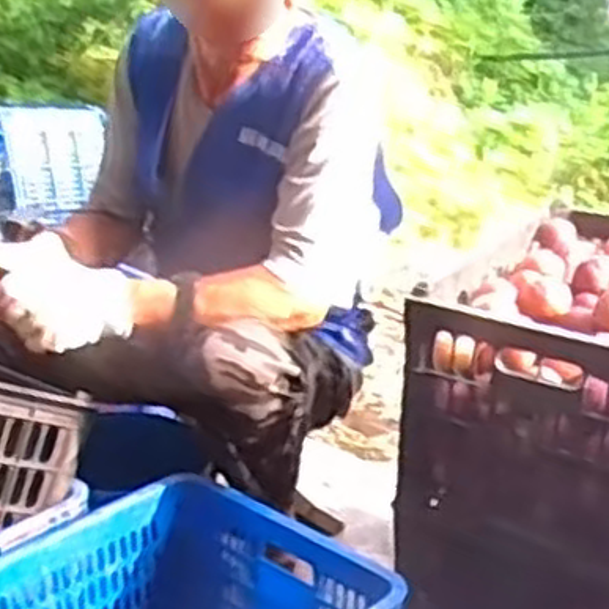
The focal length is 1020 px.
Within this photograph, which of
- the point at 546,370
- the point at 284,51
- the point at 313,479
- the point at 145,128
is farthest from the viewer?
the point at 313,479

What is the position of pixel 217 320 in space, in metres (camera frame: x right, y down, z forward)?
(-0.102, 0.020, 1.216)

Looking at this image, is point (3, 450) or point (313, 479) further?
point (313, 479)

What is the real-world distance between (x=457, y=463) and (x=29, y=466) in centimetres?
51.2

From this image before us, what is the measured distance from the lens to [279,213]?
1259 mm

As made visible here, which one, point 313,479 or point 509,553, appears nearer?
point 509,553

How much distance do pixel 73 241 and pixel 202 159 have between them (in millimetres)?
204

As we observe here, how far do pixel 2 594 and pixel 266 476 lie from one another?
33.7cm

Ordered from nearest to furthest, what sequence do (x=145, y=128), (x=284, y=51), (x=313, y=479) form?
(x=284, y=51) < (x=145, y=128) < (x=313, y=479)

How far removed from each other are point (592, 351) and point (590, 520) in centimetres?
18.9

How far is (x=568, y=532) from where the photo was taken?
1.14m

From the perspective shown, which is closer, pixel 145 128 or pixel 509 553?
pixel 509 553

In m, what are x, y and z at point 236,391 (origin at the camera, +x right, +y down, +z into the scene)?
(-0.077, 0.099, 1.158)

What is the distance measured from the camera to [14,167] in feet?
8.32

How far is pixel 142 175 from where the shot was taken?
1463mm

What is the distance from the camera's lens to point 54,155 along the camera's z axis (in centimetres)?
262.5

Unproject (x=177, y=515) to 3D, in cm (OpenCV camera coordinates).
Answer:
(-16.3, 26.9, 128.2)

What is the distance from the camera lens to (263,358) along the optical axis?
117.0cm

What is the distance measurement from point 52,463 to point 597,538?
64.5 centimetres

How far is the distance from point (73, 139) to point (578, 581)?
1.92 metres

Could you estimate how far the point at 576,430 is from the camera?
3.630ft

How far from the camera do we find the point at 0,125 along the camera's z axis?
2.54m

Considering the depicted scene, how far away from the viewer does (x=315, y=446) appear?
2049 millimetres
